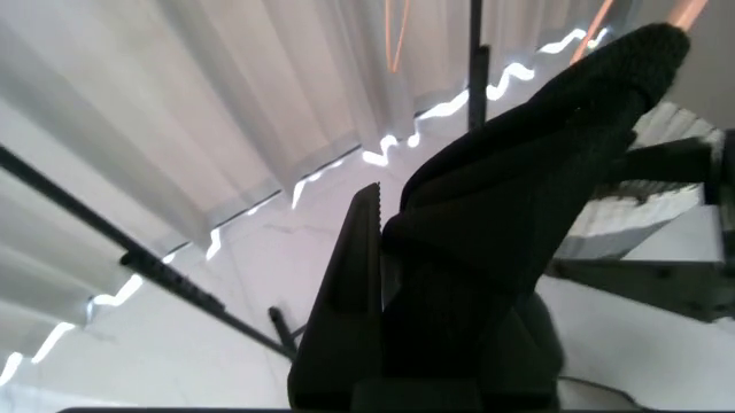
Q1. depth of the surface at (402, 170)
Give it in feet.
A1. I'd say 4.9 ft.

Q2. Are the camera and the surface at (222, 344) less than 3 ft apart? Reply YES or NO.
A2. NO

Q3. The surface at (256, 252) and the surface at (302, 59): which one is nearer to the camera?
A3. Looks like the surface at (302, 59).

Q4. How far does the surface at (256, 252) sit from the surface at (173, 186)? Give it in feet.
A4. It comes to 1.2 ft.

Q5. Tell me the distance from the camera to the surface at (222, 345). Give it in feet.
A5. Depth: 4.1 ft.

